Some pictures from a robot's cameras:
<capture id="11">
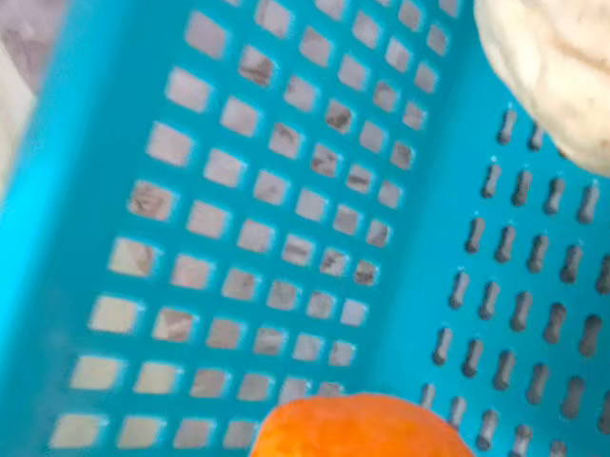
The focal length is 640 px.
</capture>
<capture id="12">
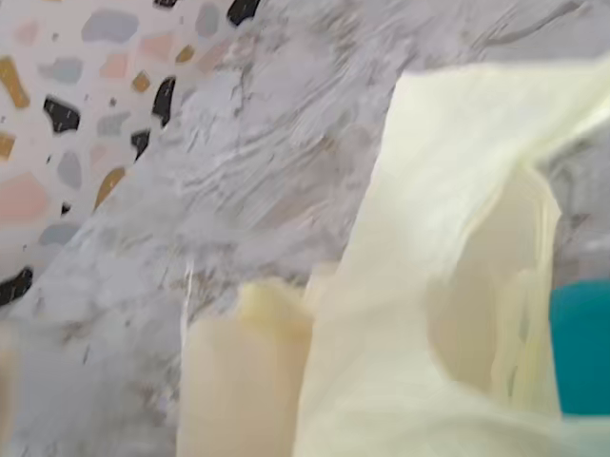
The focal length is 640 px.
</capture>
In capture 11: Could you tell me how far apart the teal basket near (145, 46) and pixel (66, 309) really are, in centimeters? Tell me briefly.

Looks like 4.6cm.

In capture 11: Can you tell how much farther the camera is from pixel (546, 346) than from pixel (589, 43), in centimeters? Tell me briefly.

About 4.7cm.

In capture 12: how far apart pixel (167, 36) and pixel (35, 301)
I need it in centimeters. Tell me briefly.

Estimated: 30.7cm.

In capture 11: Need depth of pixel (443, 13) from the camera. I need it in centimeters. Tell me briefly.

The camera is 17.0cm from pixel (443, 13).

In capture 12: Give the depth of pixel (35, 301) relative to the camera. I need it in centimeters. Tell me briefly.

Its depth is about 61.9cm.

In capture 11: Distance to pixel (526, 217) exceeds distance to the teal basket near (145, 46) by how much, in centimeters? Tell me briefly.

Roughly 5.2cm farther from the camera.

